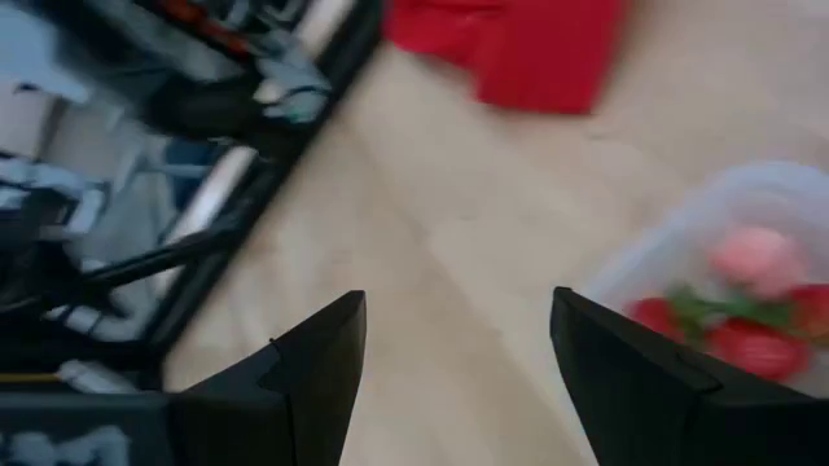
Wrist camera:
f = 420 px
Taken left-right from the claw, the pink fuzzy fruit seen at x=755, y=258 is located 13.3 centimetres right.
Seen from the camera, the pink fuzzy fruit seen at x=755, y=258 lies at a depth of 17.4 centimetres.
